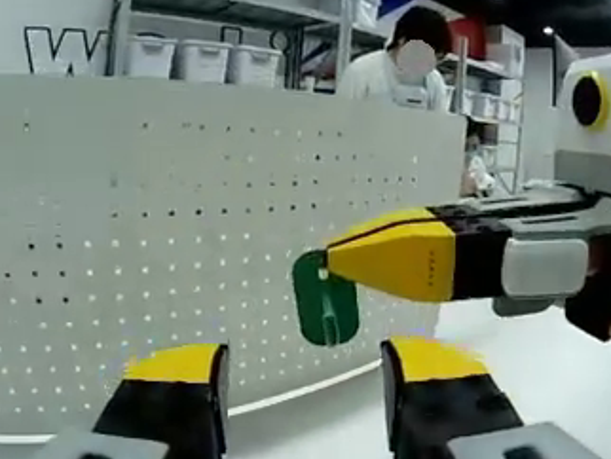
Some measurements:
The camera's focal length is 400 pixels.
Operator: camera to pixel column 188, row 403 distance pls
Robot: 8.2 cm.
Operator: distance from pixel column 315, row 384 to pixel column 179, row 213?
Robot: The distance is about 31.5 cm.
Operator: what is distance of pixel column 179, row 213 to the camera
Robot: Roughly 35.0 cm.
